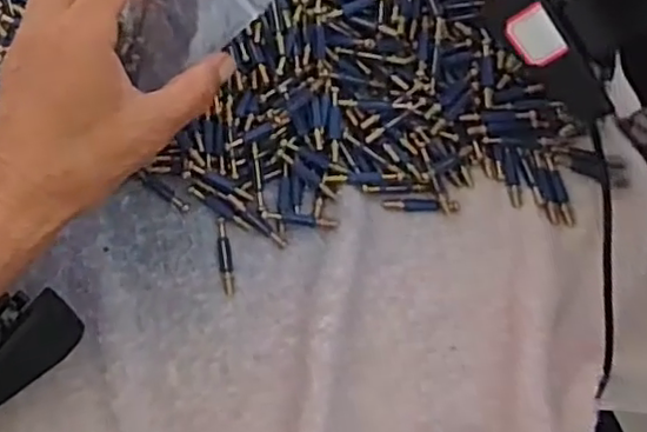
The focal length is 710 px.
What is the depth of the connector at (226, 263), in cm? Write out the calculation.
Opposite edges: (220, 220), (230, 296)
Real size ~ 4.1 cm
Apparent size = sqrt((230 - 220)**2 + (296 - 220)**2) = 77 px
Depth = focal length * real size / apparent size = 710 * 4.1 / 77 = 37.8 cm
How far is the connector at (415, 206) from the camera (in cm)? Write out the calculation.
Opposite edges: (381, 204), (457, 205)
Real size ~ 4.1 cm
Apparent size = sqrt((457 - 381)**2 + (205 - 204)**2) = 76 px
Depth = focal length * real size / apparent size = 710 * 4.1 / 76 = 38.3 cm
